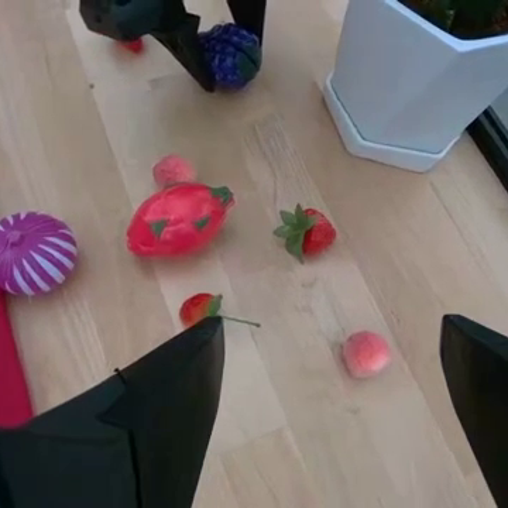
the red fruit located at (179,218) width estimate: 5.9 cm.
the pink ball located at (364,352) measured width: 3.1 cm.
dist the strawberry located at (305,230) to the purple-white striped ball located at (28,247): 17.7 cm.
